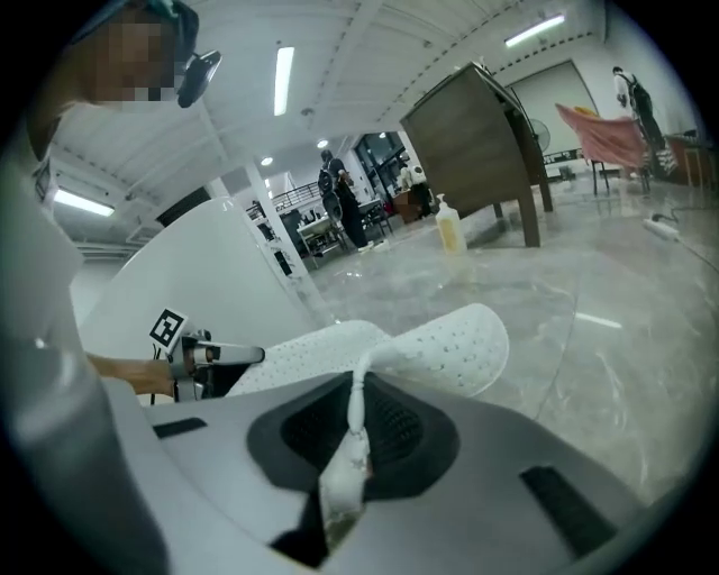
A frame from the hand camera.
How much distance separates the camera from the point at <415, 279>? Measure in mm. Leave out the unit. 745
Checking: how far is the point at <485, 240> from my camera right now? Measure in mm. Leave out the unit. 779
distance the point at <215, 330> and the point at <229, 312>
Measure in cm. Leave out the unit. 7.3
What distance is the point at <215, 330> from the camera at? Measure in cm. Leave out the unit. 38.5
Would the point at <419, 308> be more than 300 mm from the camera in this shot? yes
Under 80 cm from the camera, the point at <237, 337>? yes
